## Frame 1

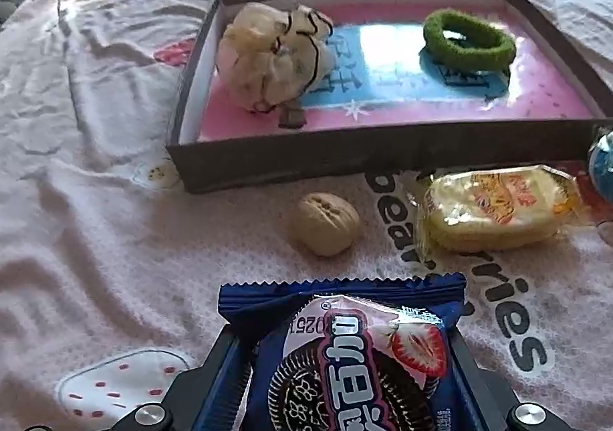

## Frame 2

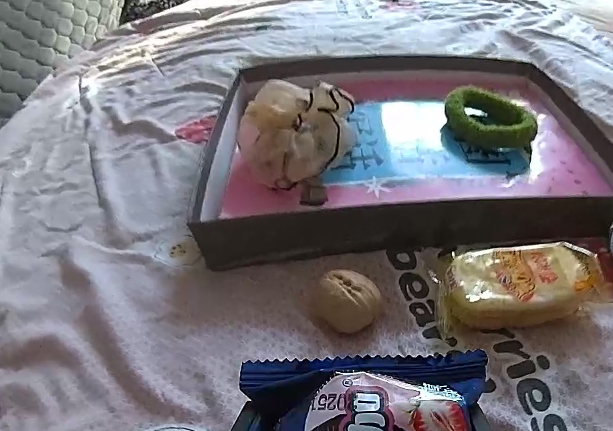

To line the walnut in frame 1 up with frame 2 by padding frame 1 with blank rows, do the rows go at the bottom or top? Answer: Top
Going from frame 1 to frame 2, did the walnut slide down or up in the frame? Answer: Down
